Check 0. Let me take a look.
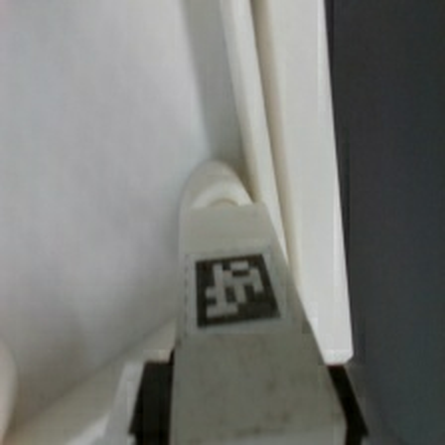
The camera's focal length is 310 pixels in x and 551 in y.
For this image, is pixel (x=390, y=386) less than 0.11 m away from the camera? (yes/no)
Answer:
no
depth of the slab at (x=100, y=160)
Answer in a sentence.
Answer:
It's 0.138 m away.
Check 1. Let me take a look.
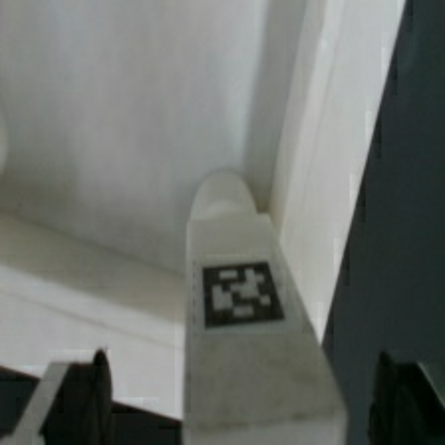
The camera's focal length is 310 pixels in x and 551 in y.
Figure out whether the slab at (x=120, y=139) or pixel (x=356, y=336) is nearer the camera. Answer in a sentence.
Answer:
The slab at (x=120, y=139) is nearer the lens.
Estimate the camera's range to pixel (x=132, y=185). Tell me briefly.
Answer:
0.148 m.
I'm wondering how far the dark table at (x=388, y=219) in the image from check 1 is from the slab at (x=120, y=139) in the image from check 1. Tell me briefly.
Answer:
0.134 m
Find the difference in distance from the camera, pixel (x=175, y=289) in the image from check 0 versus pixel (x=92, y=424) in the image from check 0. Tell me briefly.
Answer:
About 0.023 m further away.
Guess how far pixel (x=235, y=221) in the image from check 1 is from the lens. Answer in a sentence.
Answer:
It's roughly 0.120 m from the lens.
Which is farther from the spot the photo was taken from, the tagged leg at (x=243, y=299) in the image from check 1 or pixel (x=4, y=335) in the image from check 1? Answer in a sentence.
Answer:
Pixel (x=4, y=335) in the image from check 1 is farther.
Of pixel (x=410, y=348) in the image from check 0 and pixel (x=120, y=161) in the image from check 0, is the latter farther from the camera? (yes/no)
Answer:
no
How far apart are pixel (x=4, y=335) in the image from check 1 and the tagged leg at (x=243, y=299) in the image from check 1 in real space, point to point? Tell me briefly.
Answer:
~0.107 m
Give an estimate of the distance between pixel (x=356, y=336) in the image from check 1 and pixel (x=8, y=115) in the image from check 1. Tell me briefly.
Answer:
Estimated: 0.183 m.
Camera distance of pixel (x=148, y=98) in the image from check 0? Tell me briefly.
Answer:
Maybe 0.137 m.
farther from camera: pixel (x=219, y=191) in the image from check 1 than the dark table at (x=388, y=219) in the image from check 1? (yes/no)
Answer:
no
